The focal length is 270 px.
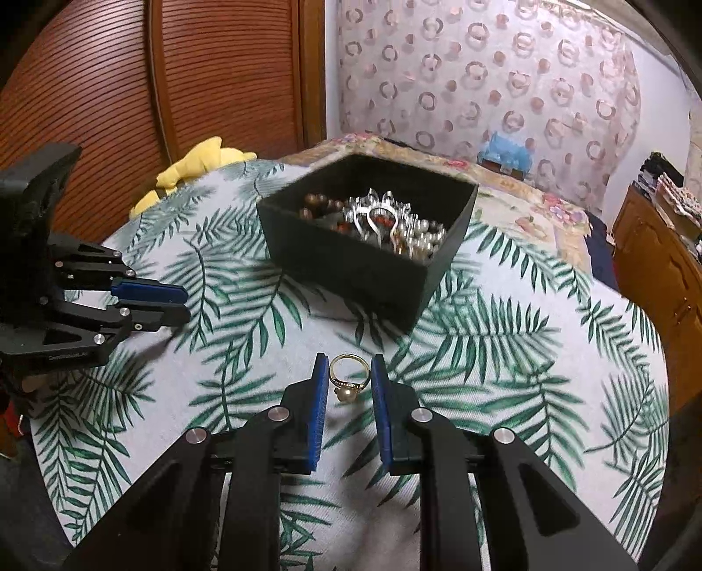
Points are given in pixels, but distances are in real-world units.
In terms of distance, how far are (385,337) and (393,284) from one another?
0.122 ft

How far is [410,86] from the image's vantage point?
1.49 meters

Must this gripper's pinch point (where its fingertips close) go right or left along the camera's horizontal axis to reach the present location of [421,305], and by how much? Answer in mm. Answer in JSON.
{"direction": "right", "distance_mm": 40}

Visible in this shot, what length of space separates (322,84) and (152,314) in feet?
7.71

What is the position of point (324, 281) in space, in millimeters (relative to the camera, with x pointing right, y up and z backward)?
(-18, 11, -188)

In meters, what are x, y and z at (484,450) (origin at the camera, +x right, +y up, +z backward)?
(0.039, -0.044, -0.061)

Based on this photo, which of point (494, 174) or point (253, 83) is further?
point (494, 174)

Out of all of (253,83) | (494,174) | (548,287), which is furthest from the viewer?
(494,174)

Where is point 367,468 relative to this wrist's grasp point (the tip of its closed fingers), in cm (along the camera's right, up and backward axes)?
(0.8, -4.8, 1.5)

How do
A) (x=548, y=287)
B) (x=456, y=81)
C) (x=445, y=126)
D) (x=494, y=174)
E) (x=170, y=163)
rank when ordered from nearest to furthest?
(x=548, y=287) → (x=170, y=163) → (x=494, y=174) → (x=456, y=81) → (x=445, y=126)

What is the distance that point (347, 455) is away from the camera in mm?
119

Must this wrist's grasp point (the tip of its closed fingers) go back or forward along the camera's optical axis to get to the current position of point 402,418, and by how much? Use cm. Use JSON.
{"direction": "back", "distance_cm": 5.1}

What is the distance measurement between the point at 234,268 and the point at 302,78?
1.31 metres

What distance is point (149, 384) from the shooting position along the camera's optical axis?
14.0 centimetres

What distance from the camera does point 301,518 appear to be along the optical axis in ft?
0.31

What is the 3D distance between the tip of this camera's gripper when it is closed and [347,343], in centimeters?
3.6

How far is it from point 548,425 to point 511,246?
175 millimetres

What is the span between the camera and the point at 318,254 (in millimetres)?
171

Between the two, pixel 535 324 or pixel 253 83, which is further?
pixel 253 83

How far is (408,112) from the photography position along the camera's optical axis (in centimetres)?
164.6

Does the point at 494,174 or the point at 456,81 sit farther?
the point at 456,81

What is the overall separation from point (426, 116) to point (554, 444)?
209.5 cm

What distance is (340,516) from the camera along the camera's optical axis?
0.10m

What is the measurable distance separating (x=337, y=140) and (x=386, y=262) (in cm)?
136.8

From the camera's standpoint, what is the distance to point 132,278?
0.15 metres

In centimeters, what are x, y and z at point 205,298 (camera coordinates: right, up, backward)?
(-11.3, -0.2, -19.2)

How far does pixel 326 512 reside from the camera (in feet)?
0.32
